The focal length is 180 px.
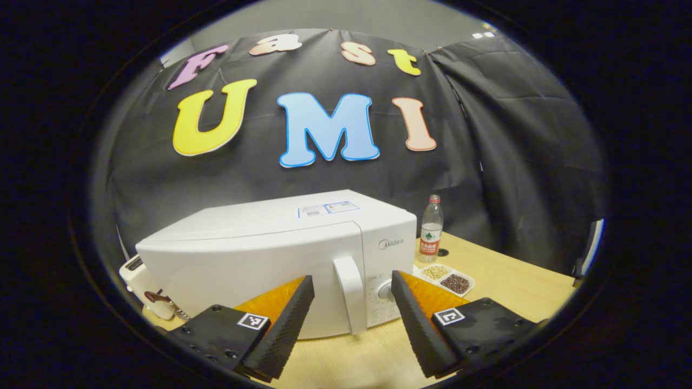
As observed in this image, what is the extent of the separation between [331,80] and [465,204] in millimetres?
915

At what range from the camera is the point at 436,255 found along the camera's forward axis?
18.26 inches

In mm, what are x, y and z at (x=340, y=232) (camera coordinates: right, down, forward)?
(-7, 40, 173)

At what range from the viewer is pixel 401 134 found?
65.0cm

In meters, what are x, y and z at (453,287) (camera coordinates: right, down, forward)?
(0.268, 0.257, 0.320)

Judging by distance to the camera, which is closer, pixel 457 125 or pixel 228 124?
pixel 228 124

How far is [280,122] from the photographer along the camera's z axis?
49.9cm

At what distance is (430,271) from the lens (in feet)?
1.350

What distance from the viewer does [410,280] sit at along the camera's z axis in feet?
0.398

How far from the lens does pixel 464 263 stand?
1.366 ft

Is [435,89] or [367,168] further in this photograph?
[435,89]

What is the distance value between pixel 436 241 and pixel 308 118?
614mm

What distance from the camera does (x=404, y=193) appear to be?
2.163 ft

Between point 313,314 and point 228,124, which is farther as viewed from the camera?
point 228,124

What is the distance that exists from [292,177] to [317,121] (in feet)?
0.784

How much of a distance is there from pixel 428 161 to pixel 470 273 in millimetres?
543

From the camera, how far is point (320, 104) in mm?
539

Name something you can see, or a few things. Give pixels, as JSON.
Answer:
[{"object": "desk", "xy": [513, 281]}]
